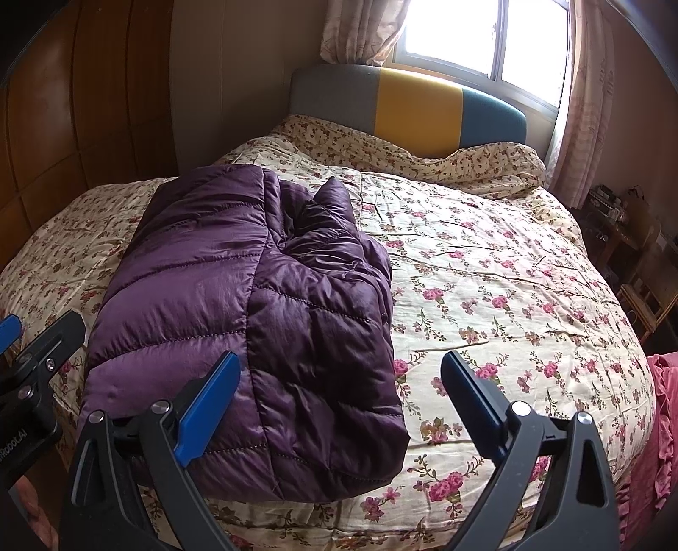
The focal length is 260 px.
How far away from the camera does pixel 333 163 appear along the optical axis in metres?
1.007

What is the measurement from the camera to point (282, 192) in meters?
0.236

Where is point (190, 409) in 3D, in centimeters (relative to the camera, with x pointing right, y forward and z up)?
(-4.7, 6.7, -4.0)

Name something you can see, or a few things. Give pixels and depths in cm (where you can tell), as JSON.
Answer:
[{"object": "floral bedspread", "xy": [509, 297], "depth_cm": 31.0}, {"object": "small cluttered table", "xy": [615, 212]}, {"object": "jacket", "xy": [254, 322], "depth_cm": 13.1}, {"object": "pink fabric", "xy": [653, 445]}]

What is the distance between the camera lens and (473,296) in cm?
30.9

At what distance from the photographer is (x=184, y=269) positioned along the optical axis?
0.493ft

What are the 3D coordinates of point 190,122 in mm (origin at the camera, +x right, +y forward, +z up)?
(-966, 1252, 1055)

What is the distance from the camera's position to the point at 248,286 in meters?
0.148

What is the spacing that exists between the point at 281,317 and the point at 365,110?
1.081 meters

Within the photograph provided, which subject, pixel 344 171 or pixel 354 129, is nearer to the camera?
pixel 344 171

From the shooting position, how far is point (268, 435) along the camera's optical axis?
0.104 m

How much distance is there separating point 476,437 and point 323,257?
0.143 metres

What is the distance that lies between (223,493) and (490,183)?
49.12 inches

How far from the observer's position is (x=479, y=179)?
0.976m

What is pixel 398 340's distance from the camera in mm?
251

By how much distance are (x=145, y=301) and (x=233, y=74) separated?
5.261ft

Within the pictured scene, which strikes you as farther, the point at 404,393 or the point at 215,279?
the point at 404,393

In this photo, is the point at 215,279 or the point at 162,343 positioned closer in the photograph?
the point at 162,343
